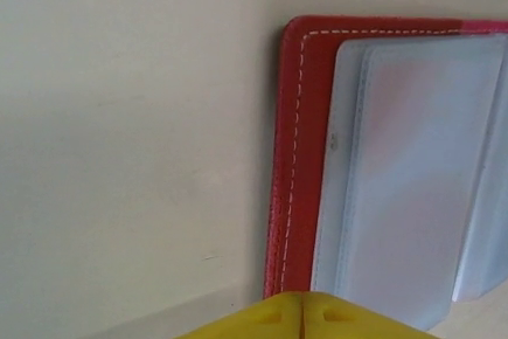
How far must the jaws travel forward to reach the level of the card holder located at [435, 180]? 4.2cm.
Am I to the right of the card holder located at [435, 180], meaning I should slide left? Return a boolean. False
